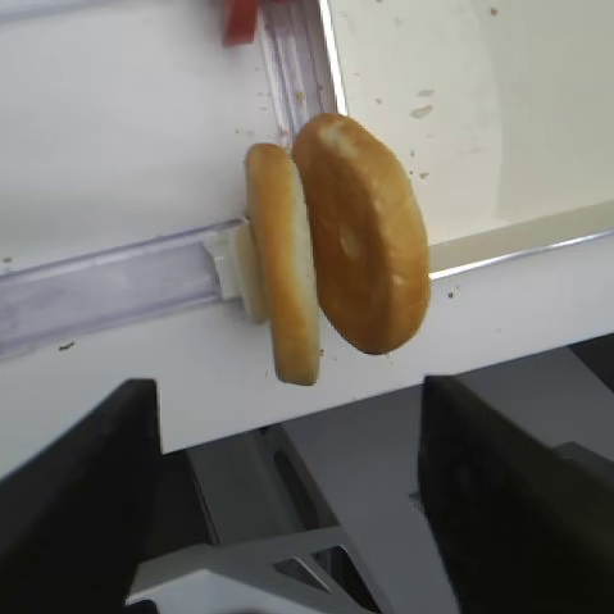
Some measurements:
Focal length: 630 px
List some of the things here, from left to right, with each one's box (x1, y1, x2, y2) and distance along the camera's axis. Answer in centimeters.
bread bun: [245, 144, 319, 386], 20.2 cm
bread bun: [292, 114, 431, 354], 21.3 cm

